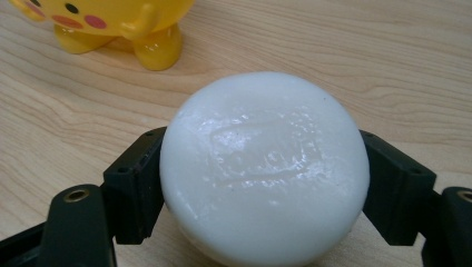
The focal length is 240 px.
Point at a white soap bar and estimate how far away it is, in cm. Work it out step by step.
Location: (264, 162)
Edges: (160, 169), (367, 169)
Size in pixels = 367 - 160 = 207 px
Physical size ≈ 6.2 cm
Depth = focal length × physical size / size in pixels = 240 × 6.2 / 207 = 7.2 cm
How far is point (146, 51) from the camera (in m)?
0.15
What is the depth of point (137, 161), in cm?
7.1
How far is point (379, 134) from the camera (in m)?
0.14
